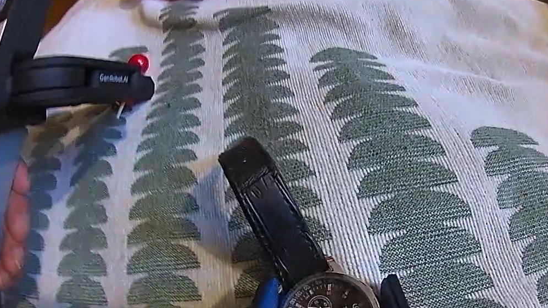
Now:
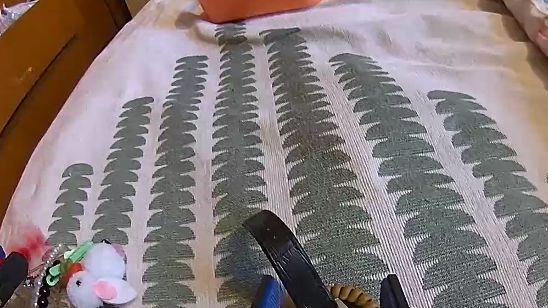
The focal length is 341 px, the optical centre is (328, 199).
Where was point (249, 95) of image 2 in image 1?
[190, 115]
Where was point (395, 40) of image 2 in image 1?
[412, 31]
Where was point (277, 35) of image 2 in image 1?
[238, 17]
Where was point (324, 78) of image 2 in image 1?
[301, 93]
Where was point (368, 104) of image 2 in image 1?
[374, 152]
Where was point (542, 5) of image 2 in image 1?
out of view
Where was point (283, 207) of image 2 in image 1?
out of view
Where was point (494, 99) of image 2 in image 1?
out of view
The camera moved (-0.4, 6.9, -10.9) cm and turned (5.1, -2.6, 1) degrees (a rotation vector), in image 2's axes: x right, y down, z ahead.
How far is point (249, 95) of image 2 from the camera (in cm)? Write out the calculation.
Same point in image 1: (190, 115)
Lens distortion: too large to triangulate
Depth by eye ≈ 32.5 cm
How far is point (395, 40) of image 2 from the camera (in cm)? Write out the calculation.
Same point in image 1: (412, 31)
Lens distortion: too large to triangulate
Depth by eye ≈ 34.0 cm
